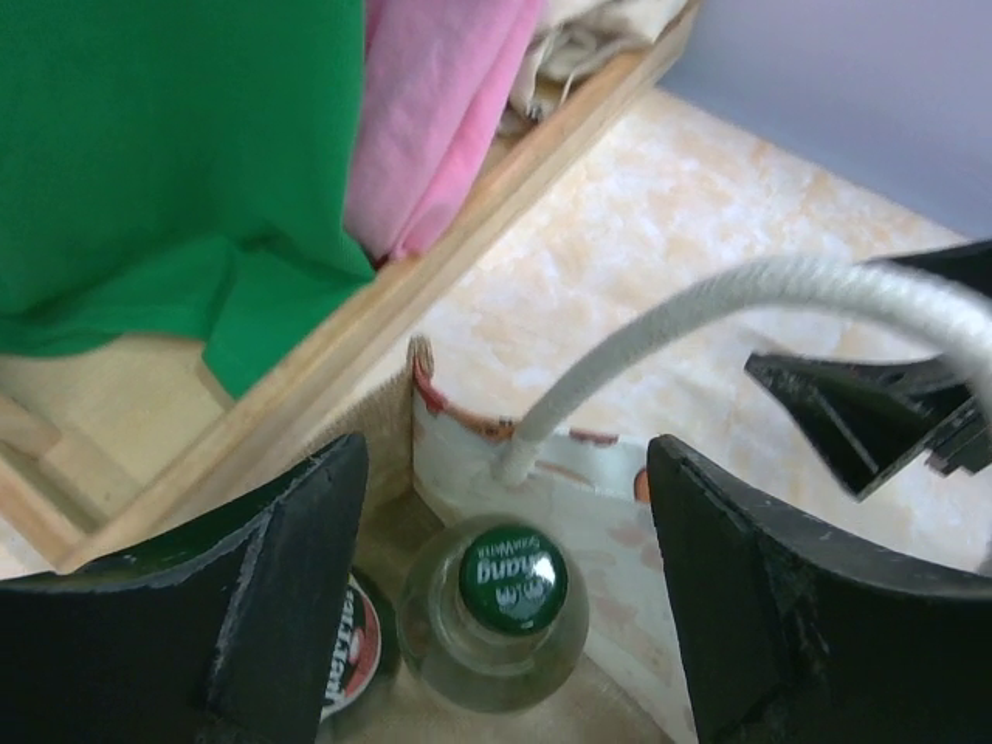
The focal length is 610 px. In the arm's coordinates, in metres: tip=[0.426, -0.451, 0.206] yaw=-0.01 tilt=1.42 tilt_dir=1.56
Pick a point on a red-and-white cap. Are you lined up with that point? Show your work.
Red-and-white cap: pixel (354, 659)
Spot straight below the gripper: (491, 597)
Offset right in the image: about -0.043 m
Offset up in the image: about -0.041 m
Image right, in the arm's axes = (cos(yaw), sin(yaw)) = (cos(-0.01), sin(-0.01)) = (1.000, -0.010)
Image up, in the arm's axes = (-sin(yaw), cos(yaw)) = (0.010, 1.000)
Move = offset right * image right + offset up * image up = -0.043 * (1.000, -0.010) + (-0.041) * (0.010, 1.000) = (-0.043, -0.041) m
New position = tip + move = (0.426, -0.451) + (-0.043, -0.041) = (0.383, -0.492) m
Distance to move = sqrt((-0.043)^2 + (-0.041)^2) = 0.059 m
Lined up (within 0.02 m)? 0.059 >= 0.02, so no
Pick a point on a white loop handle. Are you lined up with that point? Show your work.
White loop handle: pixel (729, 303)
Spot straight below the gripper: (491, 597)
Offset right in the image: about 0.039 m
Offset up in the image: about 0.008 m
Image right, in the arm's axes = (cos(yaw), sin(yaw)) = (cos(-0.01), sin(-0.01)) = (1.000, -0.010)
Image up, in the arm's axes = (-sin(yaw), cos(yaw)) = (0.010, 1.000)
Move = offset right * image right + offset up * image up = 0.039 * (1.000, -0.010) + 0.008 * (0.010, 1.000) = (0.039, 0.008) m
New position = tip + move = (0.426, -0.451) + (0.039, 0.008) = (0.465, -0.443) m
Distance to move = sqrt(0.039^2 + 0.008^2) = 0.040 m
Lined up (within 0.02 m)? 0.040 >= 0.02, so no
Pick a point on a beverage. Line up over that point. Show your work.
Beverage: pixel (504, 613)
Spot straight below the gripper: (491, 597)
Offset right in the image: about 0.000 m
Offset up in the image: about -0.036 m
Image right, in the arm's axes = (cos(yaw), sin(yaw)) = (cos(-0.01), sin(-0.01)) = (1.000, -0.010)
Image up, in the arm's axes = (-sin(yaw), cos(yaw)) = (0.010, 1.000)
Move = offset right * image right + offset up * image up = 0.000 * (1.000, -0.010) + (-0.036) * (0.010, 1.000) = (0.000, -0.036) m
New position = tip + move = (0.426, -0.451) + (0.000, -0.036) = (0.426, -0.487) m
Distance to move = sqrt(0.000^2 + (-0.036)^2) = 0.036 m
Lined up to begin with (within 0.02 m)? 0.036 >= 0.02, so no
